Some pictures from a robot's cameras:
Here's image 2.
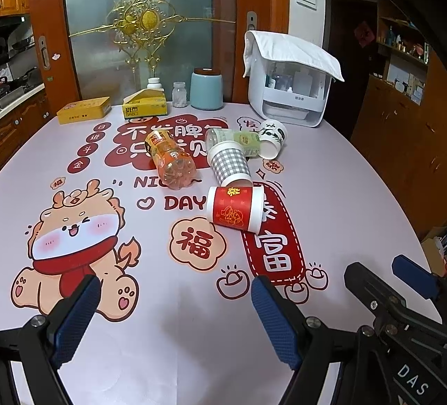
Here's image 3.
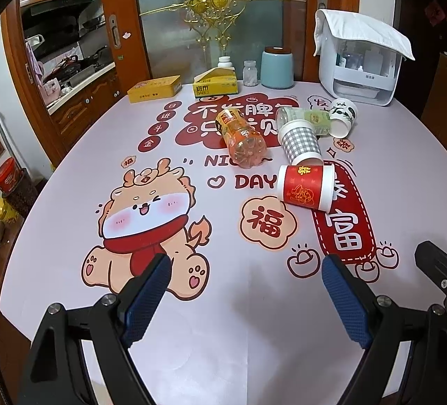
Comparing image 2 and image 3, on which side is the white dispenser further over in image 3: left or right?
right
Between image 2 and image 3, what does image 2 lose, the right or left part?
left
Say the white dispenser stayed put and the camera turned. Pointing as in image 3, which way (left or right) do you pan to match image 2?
right
